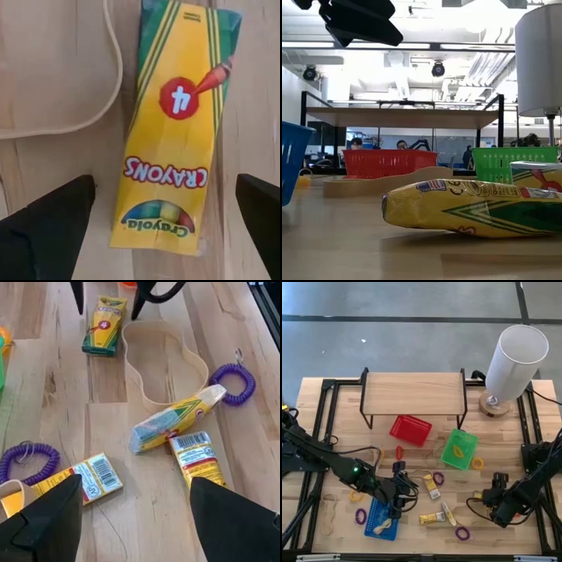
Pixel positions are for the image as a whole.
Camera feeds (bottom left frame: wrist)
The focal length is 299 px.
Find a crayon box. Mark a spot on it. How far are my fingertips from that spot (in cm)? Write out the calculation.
Where the fingertips would meet: pixel (137, 494), depth ≈ 11.0 cm
Crayon box: pixel (196, 456), depth ≈ 25.4 cm
Forward = object depth - fingertip depth = 25.4 - 11.0 = 14.4 cm
Right of the fingertips ≈ 6.4 cm
Down from the fingertips ≈ -0.7 cm
Distance = sqrt(forward^2 + right^2 + down^2) = sqrt(14.4^2 + 6.4^2 + (-0.7)^2) = 15.8 cm
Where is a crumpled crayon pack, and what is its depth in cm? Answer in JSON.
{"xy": [174, 421], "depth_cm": 25.8}
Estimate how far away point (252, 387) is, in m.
0.31
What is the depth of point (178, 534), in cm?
24.1
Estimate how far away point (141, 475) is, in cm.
26.8
